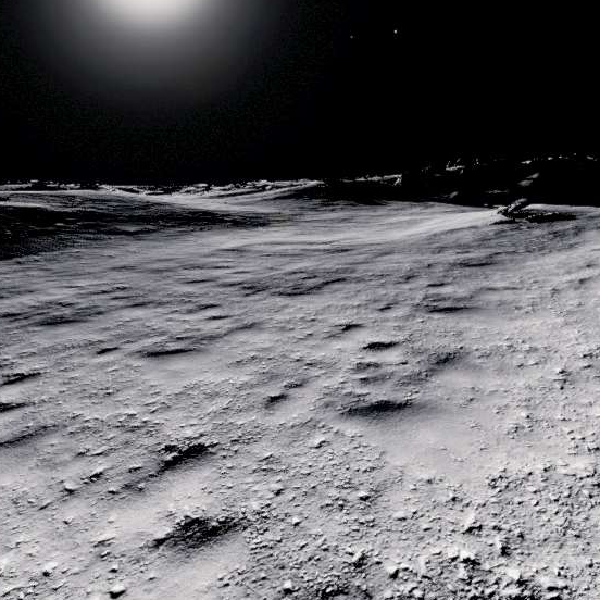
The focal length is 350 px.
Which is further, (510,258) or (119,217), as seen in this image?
(119,217)

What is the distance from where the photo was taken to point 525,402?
4.13 m

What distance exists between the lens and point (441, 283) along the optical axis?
30.9ft

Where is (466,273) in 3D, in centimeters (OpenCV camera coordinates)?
(492, -79, 1001)

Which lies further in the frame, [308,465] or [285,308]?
[285,308]

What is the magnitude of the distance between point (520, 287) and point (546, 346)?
11.6 feet

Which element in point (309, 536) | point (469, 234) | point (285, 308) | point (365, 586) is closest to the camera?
point (365, 586)

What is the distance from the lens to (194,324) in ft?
26.5

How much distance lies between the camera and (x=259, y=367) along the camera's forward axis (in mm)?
5696

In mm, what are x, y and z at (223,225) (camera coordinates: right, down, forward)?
(-5146, -5062, 23834)

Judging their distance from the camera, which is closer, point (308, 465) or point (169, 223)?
point (308, 465)

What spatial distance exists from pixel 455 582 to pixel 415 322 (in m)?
5.11

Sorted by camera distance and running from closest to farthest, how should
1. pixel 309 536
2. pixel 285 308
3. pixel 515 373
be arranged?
1. pixel 309 536
2. pixel 515 373
3. pixel 285 308

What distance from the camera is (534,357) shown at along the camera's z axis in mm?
5148

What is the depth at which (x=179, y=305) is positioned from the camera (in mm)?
9555

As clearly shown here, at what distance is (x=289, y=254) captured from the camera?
15.6 m

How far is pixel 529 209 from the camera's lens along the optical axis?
18246 mm

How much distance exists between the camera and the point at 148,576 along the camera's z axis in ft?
8.44

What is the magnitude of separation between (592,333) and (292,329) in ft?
17.3

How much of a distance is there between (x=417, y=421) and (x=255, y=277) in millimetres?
8855

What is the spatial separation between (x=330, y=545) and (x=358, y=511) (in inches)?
14.8

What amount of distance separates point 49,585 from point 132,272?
40.3ft

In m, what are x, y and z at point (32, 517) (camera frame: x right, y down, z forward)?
(-2.39, 1.95, 3.22)
